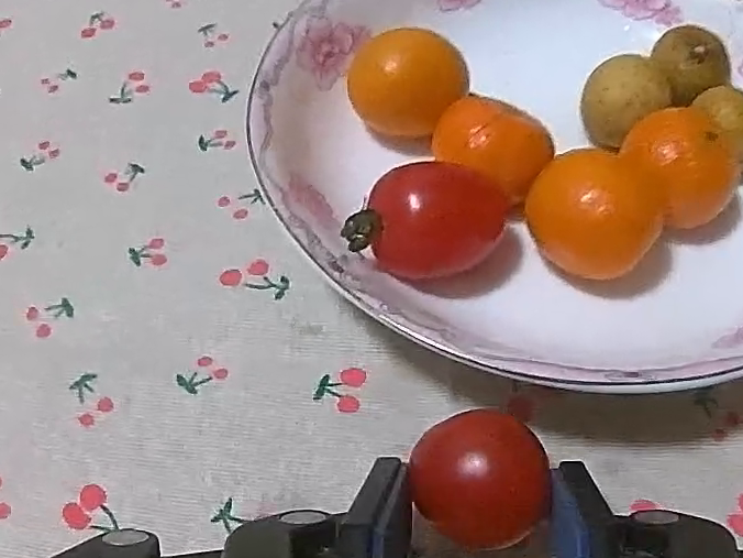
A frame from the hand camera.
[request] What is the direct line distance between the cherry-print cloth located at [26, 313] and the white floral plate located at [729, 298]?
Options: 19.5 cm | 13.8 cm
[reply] 19.5 cm
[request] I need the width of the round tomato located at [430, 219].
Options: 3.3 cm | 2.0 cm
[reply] 3.3 cm
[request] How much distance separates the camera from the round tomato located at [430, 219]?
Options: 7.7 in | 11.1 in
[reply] 7.7 in
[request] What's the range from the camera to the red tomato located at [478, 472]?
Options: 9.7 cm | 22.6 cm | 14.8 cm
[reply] 14.8 cm
